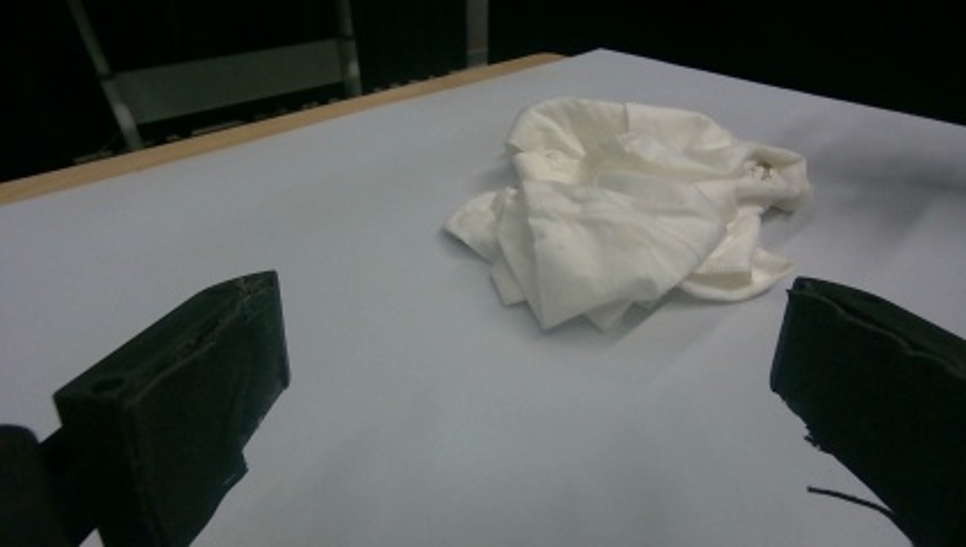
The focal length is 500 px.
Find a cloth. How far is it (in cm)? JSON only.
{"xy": [620, 217], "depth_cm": 22.8}
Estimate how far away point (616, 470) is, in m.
0.179
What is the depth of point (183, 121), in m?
1.691
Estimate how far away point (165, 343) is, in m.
0.062
